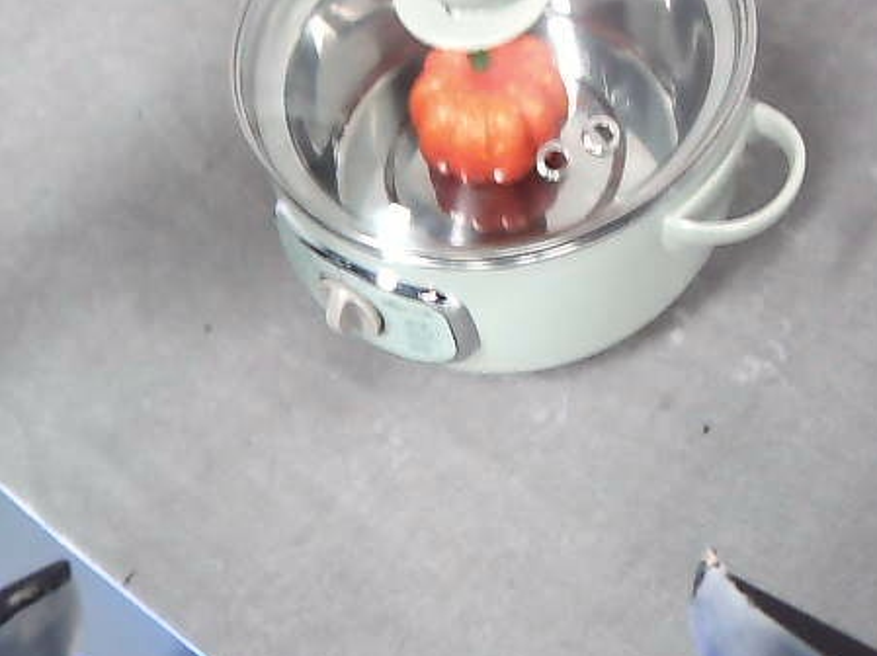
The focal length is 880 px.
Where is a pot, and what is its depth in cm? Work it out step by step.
Position in the image: (532, 321)
Edges: (258, 162), (807, 162)
Size in pixels = 807 - 258 = 549 px
True size ≈ 24.5 cm
Depth = focal length · true size / size in pixels = 880 · 24.5 / 549 = 39.3 cm
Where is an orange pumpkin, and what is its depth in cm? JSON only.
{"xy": [487, 110], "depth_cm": 44.3}
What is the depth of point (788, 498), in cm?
45.1
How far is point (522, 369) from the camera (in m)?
0.471
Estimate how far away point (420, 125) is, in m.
0.470
